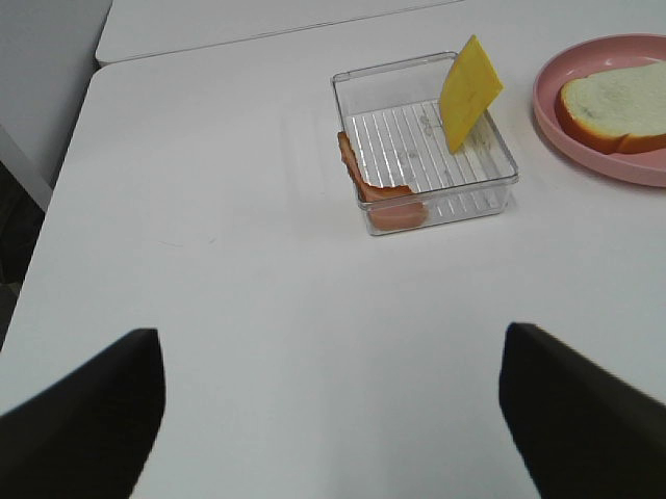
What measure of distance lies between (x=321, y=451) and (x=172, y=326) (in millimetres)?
160

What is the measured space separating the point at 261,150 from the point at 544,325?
32.3 cm

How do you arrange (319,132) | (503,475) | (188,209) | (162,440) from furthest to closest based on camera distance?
(319,132) > (188,209) > (162,440) > (503,475)

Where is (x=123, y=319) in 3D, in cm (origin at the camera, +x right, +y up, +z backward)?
(-17.2, -7.7, -42.9)

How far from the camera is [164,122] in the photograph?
1.957 feet

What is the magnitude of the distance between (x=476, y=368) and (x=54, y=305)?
35.3cm

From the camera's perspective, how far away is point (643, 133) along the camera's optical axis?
452mm

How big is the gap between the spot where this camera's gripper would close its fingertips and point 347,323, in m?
0.28

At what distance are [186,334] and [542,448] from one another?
35.1 cm

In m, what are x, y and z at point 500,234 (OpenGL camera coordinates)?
(0.143, -0.007, -0.437)

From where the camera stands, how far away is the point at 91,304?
443 millimetres

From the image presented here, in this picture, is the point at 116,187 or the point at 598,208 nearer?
the point at 598,208

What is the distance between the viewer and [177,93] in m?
0.63

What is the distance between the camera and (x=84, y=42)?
0.69 meters

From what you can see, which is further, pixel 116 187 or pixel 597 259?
pixel 116 187

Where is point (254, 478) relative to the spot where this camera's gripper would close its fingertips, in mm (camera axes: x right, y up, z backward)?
(-50, -132, -215)

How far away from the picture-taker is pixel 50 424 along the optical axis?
0.08 metres

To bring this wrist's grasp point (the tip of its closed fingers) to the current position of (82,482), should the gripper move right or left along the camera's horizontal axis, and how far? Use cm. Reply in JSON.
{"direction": "left", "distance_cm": 4.0}

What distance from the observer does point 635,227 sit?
1.394 feet

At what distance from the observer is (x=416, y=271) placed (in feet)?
1.39

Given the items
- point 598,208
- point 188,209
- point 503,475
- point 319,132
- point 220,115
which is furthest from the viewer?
point 220,115

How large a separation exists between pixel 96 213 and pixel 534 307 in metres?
0.41

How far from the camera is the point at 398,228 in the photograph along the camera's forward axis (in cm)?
44.9

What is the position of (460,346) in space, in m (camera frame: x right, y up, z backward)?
(0.094, -0.088, -0.376)

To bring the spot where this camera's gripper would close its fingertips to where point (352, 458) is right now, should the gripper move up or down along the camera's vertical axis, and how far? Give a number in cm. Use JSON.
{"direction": "down", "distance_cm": 11.9}

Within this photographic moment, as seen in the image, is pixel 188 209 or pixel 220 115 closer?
pixel 188 209

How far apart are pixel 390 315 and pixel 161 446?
0.616 feet
